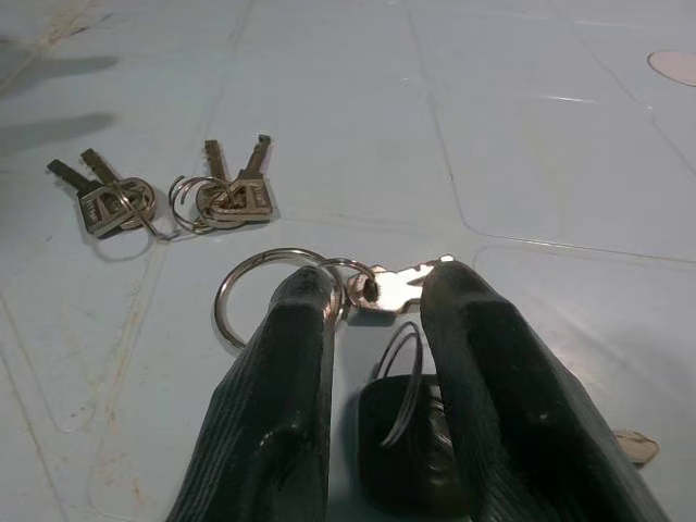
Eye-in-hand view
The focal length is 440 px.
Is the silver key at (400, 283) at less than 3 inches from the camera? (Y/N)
N
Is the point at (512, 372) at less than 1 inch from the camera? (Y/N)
N
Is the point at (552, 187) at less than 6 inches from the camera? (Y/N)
N
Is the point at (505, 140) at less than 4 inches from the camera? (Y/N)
N
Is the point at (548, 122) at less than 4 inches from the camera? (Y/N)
N
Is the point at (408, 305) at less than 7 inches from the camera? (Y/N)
Y
